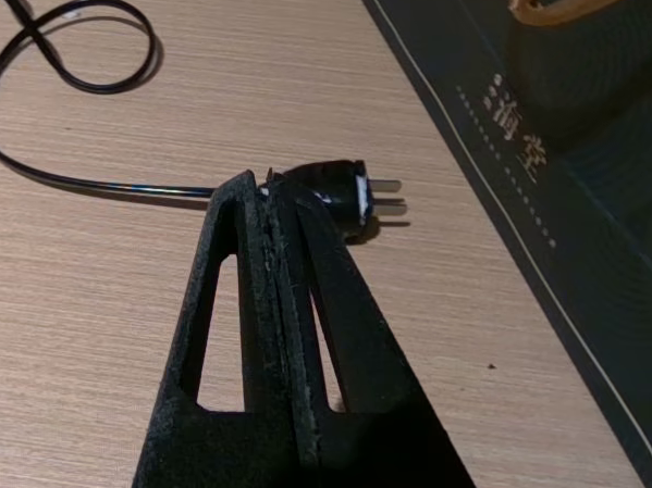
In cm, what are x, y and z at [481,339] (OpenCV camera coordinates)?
(5.8, 3.7, 28.6)

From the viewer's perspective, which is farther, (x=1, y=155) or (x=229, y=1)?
(x=229, y=1)

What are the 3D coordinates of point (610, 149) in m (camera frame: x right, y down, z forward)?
(0.091, -0.031, 0.246)

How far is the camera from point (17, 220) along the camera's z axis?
280 mm

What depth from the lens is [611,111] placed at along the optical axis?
243mm

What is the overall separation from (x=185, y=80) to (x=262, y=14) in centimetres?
7.1

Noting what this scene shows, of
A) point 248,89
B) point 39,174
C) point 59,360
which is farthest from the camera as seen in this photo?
point 248,89

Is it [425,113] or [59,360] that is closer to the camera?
[59,360]

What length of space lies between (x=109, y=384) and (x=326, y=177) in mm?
123

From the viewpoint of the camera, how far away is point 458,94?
12.92 inches

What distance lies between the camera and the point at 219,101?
0.34m

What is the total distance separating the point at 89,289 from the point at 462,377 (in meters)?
0.15

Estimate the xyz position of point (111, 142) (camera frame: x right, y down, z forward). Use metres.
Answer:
(-0.101, -0.048, 0.316)

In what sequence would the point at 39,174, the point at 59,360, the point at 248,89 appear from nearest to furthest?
the point at 59,360
the point at 39,174
the point at 248,89

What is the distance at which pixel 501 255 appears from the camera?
313 millimetres

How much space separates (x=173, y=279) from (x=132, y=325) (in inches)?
1.03

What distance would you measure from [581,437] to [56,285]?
0.664 feet

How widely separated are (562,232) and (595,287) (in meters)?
0.03

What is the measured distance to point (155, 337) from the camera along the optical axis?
0.26 metres

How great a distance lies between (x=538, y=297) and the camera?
30.0 centimetres

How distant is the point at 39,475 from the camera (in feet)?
0.72

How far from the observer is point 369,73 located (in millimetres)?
371

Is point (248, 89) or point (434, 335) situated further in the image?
point (248, 89)
